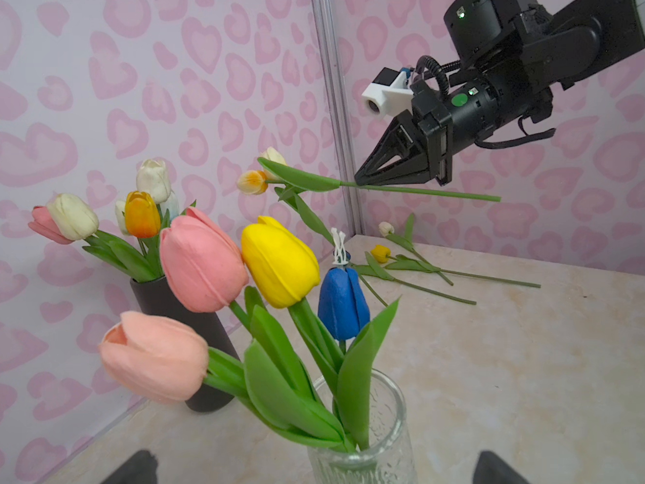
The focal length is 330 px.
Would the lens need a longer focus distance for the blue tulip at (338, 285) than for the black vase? no
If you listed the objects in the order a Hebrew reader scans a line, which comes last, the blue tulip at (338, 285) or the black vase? the black vase
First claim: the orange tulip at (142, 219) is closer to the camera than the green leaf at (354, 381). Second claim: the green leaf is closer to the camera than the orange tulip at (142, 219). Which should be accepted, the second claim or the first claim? the second claim
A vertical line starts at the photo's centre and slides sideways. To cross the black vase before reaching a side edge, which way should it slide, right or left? left
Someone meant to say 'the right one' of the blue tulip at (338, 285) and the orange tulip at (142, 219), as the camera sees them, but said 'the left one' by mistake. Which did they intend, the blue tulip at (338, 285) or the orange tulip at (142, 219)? the blue tulip
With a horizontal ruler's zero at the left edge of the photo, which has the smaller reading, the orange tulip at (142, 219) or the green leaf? the orange tulip
